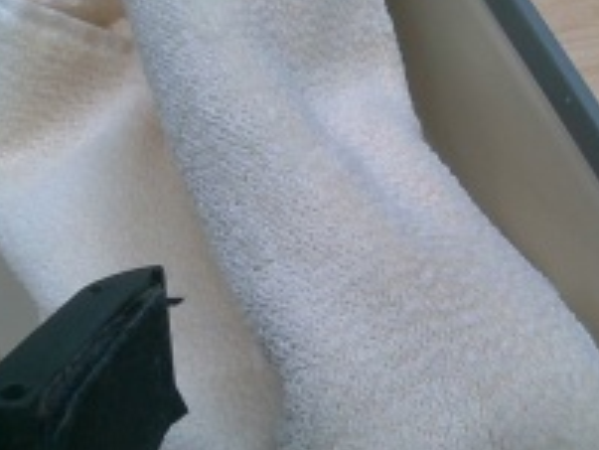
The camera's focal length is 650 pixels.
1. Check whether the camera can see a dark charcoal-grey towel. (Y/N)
N
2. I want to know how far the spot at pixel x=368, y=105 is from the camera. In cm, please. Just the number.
17.1
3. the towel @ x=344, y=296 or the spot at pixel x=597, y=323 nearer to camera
towel @ x=344, y=296
